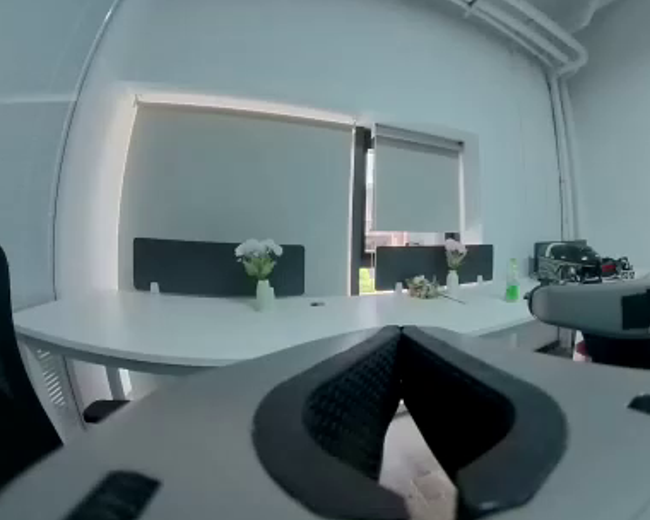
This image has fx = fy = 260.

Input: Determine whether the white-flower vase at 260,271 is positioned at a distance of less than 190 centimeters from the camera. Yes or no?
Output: yes
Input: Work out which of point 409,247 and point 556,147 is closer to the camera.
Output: point 409,247
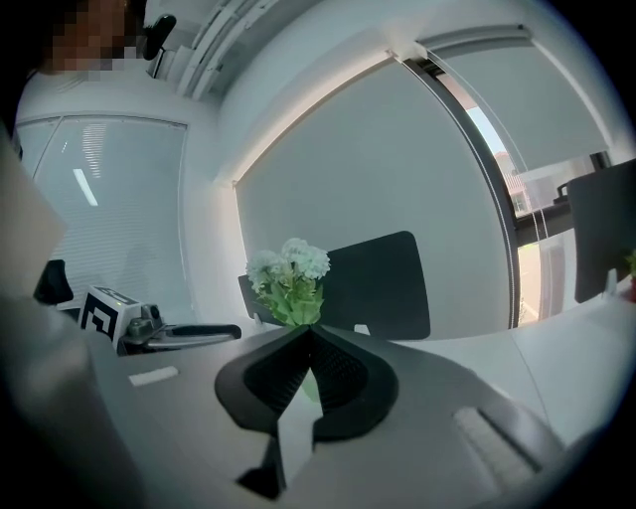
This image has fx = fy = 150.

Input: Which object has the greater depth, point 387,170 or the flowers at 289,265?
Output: point 387,170
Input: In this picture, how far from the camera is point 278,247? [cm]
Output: 74.2
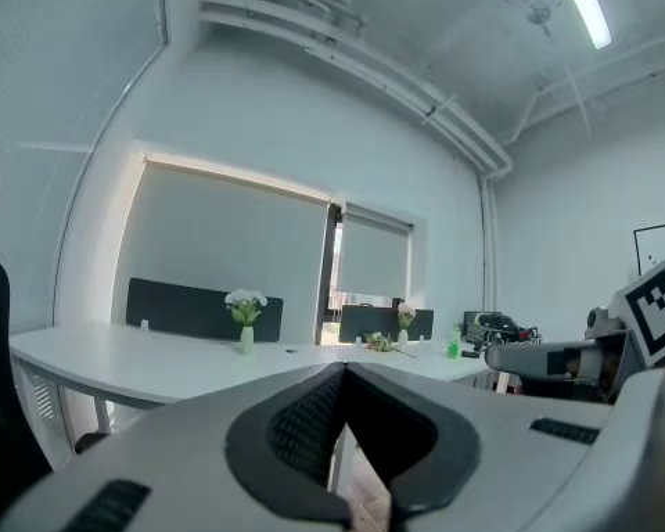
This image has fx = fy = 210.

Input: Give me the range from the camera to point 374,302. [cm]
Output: 170.9
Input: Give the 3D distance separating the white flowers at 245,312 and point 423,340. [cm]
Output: 121.9
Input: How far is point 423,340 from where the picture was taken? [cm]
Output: 140.4
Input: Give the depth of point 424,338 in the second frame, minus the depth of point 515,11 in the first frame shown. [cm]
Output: -76.2
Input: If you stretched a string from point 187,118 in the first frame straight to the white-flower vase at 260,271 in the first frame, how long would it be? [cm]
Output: 91.9
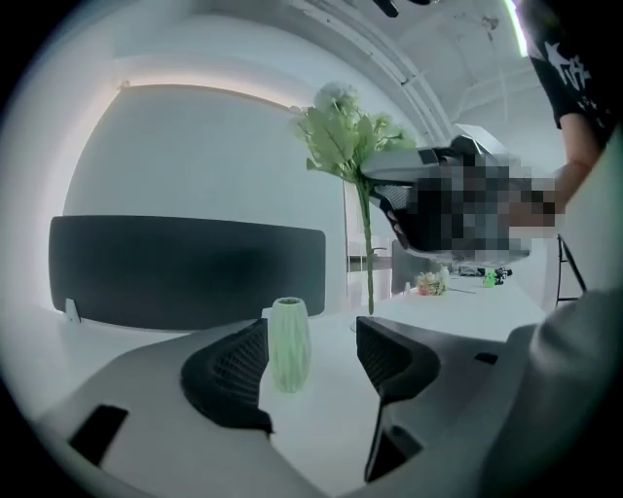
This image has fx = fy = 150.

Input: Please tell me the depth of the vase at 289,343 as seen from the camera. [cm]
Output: 14.8
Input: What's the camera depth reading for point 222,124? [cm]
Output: 41.9
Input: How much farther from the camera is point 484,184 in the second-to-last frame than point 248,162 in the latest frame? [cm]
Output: 161.9
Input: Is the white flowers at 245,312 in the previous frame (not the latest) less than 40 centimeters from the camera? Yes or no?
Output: no
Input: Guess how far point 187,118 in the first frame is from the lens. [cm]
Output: 122.0
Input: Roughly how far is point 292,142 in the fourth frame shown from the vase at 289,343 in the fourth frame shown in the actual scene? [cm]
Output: 72.8
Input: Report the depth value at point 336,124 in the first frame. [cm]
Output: 134.6
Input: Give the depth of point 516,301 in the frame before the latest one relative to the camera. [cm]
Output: 183.0
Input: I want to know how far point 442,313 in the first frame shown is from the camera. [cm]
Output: 94.0
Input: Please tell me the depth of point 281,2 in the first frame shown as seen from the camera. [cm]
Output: 107.1
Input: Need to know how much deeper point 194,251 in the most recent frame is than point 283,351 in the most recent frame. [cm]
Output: 10.6
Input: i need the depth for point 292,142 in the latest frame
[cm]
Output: 57.4
